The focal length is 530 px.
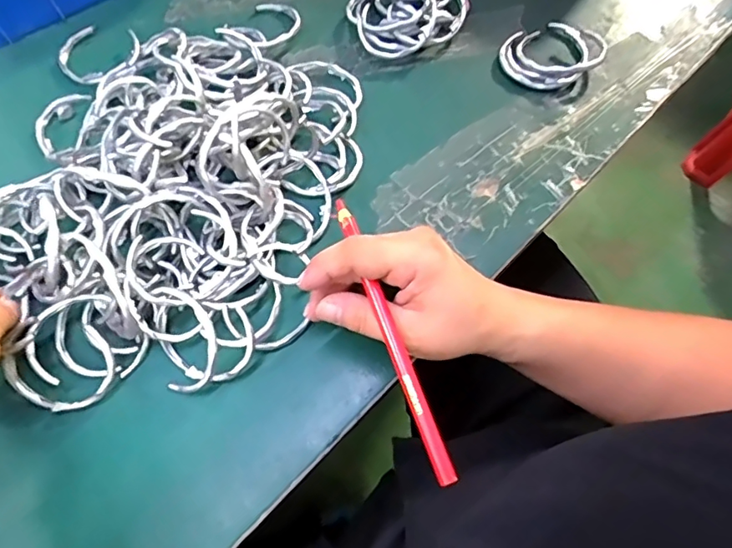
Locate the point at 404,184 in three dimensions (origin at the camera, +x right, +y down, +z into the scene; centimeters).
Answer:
(2.8, -6.6, 38.9)

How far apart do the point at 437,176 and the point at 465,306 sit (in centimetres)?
13.4

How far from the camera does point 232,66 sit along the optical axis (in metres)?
0.41

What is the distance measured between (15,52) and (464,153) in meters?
0.38

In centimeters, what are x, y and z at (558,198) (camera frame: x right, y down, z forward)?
(14.0, -5.5, 38.7)

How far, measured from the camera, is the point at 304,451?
1.046 ft

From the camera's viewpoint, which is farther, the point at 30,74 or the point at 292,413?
the point at 30,74

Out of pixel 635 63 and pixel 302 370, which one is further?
pixel 635 63

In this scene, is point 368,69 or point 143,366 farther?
point 368,69

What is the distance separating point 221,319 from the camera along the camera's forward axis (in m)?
0.33

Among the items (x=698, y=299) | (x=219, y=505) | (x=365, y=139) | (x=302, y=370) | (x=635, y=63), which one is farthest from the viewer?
(x=698, y=299)

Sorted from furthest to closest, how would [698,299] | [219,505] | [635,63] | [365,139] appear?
1. [698,299]
2. [635,63]
3. [365,139]
4. [219,505]

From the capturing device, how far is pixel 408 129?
41.6 centimetres

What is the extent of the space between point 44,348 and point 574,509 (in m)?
0.31

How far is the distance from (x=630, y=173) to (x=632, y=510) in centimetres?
116.8

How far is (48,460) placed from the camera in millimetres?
326

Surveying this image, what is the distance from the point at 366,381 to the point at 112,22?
369mm

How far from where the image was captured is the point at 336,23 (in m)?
0.45

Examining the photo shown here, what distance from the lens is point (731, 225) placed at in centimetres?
123.1

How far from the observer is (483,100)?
424 mm

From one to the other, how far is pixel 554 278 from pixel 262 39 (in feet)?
1.17

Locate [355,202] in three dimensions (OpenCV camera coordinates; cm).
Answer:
(-0.8, -5.2, 38.8)

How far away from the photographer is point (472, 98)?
426 millimetres
